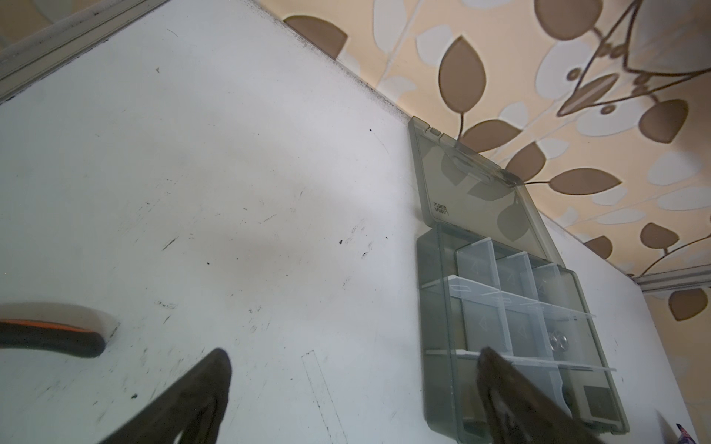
<question>Does the end effector have to travel left to line up with the orange-and-black handle at (67, 344)?</question>
<answer>Yes.</answer>
<question>Let me know the depth of the orange-and-black handle at (67, 344). [inches]</question>
<answer>Somewhere near 5.7 inches.</answer>
